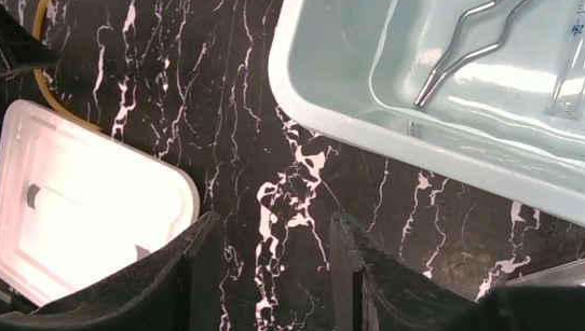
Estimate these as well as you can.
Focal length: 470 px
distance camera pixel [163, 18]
Close to 45.2 centimetres.
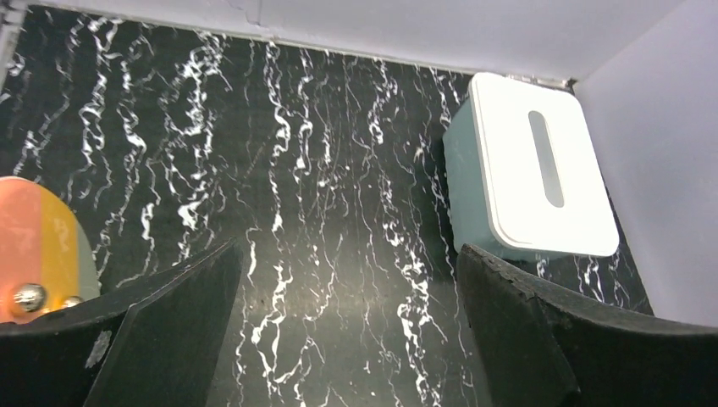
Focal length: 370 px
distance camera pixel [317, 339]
Close to 50.6 centimetres.
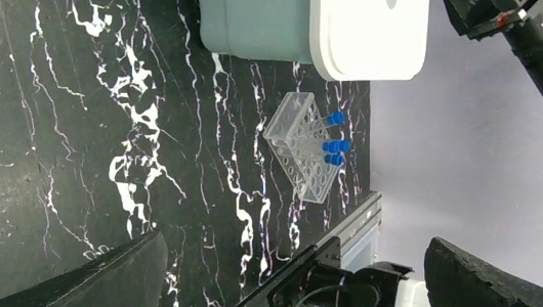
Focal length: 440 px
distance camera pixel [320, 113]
Close to 63.7 centimetres.
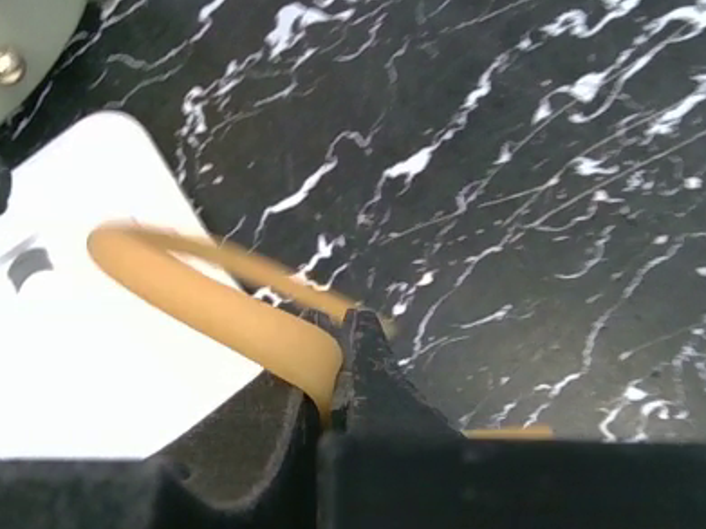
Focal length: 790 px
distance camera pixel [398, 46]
Close to 47.3 centimetres.
